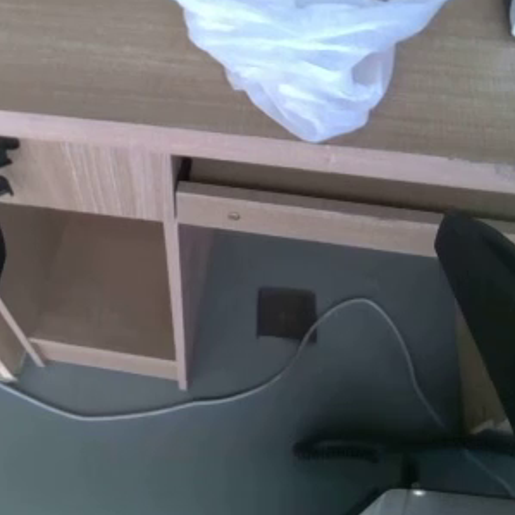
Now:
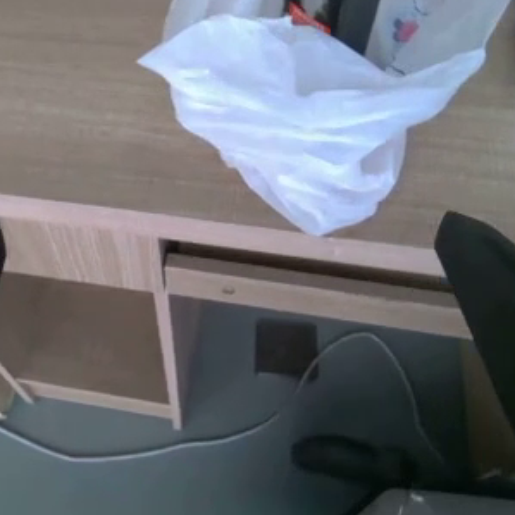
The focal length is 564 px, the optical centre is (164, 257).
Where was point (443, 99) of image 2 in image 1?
[426, 14]
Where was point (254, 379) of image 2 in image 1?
[256, 342]
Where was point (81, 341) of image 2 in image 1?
[90, 303]
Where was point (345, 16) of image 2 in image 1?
out of view
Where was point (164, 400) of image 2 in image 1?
[170, 356]
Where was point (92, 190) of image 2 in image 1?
[112, 109]
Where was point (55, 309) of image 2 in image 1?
[65, 273]
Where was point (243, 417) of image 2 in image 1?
[246, 378]
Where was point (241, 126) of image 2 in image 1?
[248, 40]
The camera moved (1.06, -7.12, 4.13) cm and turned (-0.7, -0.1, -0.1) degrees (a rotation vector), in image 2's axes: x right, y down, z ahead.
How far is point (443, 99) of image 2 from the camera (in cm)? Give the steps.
Same point in image 1: (426, 14)
Lens distortion: small
With the camera's turn undone = (426, 14) rotated by (0.7, 0.1, 0.1) degrees = (429, 6)
Shift in y = 6 - 99 = -93 px
Pixels from centre = 6 - 257 = -251 px
Depth = (focal length * move down - pixels from centre * move ahead) / shift = (564 * (-7.12) - (-251) * 4.13) / (-93) = (-4015.68 - (-1036.63)) / (-93) = -2979.05 / (-93) = 32.0 cm
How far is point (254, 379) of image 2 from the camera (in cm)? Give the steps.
Same point in image 1: (256, 342)
Lens distortion: small
With the camera's turn undone = (256, 342) rotated by (0.7, 0.1, 0.1) degrees = (257, 335)
Shift in y = 335 - 379 = -44 px
Pixels from centre = 335 - 257 = 78 px
Depth = (focal length * move down - pixels from centre * move ahead) / shift = (564 * (-7.12) - 78 * 4.13) / (-44) = (-4015.68 - 322.14) / (-44) = -4337.82 / (-44) = 98.6 cm
